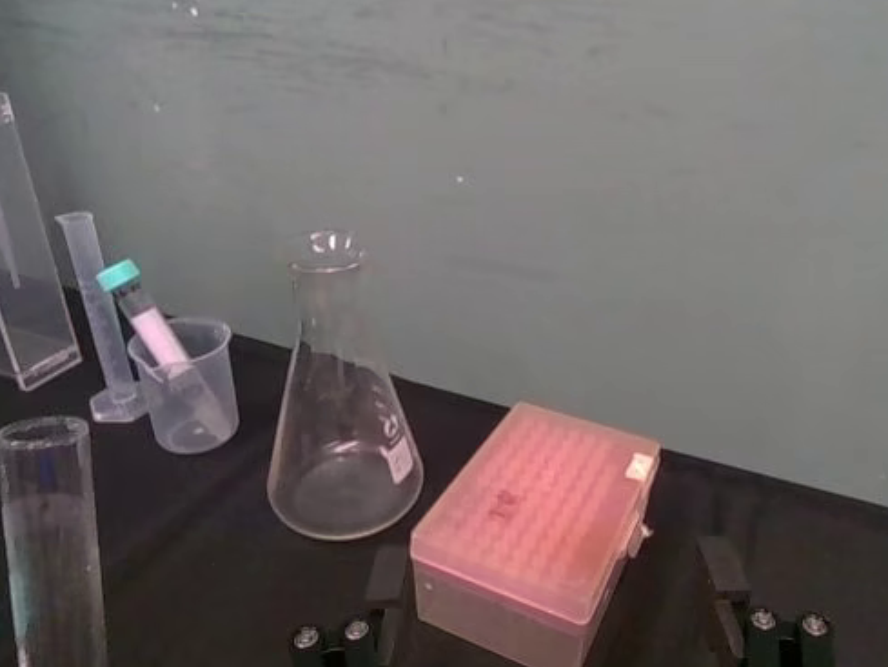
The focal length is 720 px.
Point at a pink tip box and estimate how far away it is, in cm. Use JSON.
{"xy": [531, 533], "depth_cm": 31.8}
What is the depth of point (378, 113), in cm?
72.7
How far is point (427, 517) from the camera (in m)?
0.320
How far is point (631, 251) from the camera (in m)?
0.688
